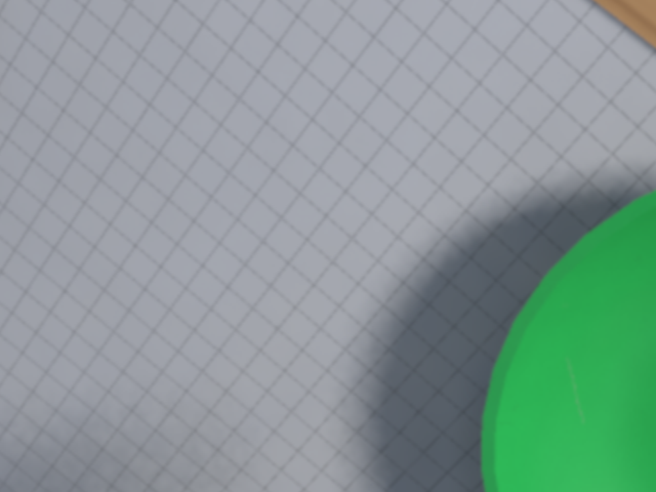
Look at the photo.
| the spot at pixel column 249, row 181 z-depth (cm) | 24.3 |
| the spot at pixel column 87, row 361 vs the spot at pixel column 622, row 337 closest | spot at pixel column 622, row 337 |
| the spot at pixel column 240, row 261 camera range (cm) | 25.0 |
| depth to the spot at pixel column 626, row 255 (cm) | 19.5 |
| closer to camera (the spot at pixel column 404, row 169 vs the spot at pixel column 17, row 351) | spot at pixel column 404, row 169 |
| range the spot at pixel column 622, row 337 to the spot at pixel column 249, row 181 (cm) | 9.8 |
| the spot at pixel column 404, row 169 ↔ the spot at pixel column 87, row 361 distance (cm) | 10.7 |
